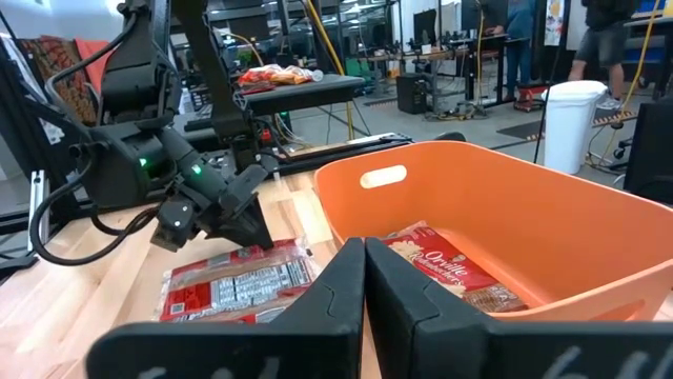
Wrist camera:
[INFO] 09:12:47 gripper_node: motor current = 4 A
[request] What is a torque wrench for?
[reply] It tightens a bolt or nut to a chosen torque.
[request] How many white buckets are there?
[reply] There is one white bucket.
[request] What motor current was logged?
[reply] 4 A
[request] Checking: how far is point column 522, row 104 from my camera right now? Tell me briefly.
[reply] Roughly 3414 mm from the viewpoint.
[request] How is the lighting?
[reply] The scene is brightly lit, with the light washing out the upper left corner.
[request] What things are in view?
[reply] An orange basket, red packets, a black robot arm, a wooden table, a white bucket and some people in the background are in view.
